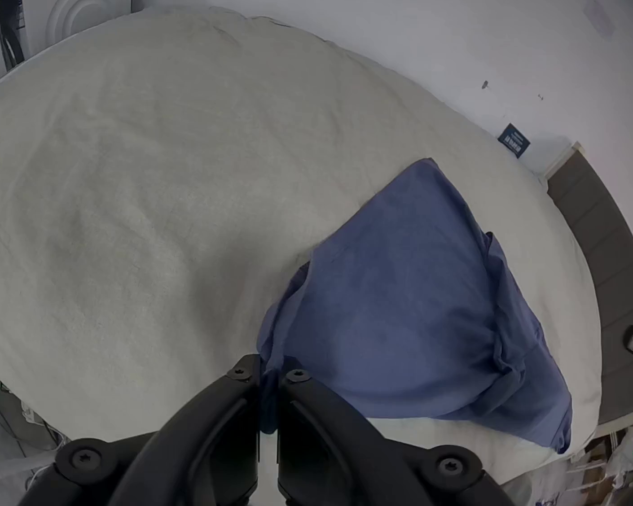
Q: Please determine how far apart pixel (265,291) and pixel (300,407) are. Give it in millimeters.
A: 140
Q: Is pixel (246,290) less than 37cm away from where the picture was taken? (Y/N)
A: Y.
